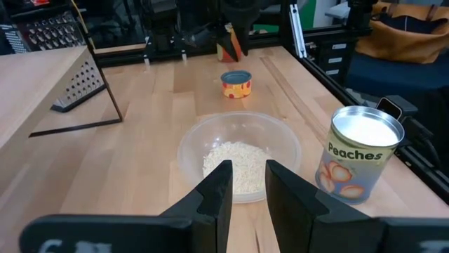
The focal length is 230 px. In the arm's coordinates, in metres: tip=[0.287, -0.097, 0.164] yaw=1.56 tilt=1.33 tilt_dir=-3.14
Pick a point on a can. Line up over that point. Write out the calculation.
Can: at (365, 136)
Going straight down, the gripper lands: below the image
Gap right in the image: about 0.123 m
Gap up in the image: about 0.099 m
Image right, in the arm's axes = (cos(yaw), sin(yaw)) = (cos(1.56), sin(1.56)) = (0.011, 1.000)
Image up, in the arm's axes = (-sin(yaw), cos(yaw)) = (-1.000, 0.011)
Move = gap right * image right + gap up * image up = 0.123 * (0.011, 1.000) + 0.099 * (-1.000, 0.011) = (-0.098, 0.124) m
Target = tip + move = (0.287, -0.097) + (-0.098, 0.124) = (0.189, 0.027) m
Distance to move = sqrt((-0.098)^2 + 0.124^2) = 0.158 m
Already lined up (within 0.02 m)? 0.158 >= 0.02, so no
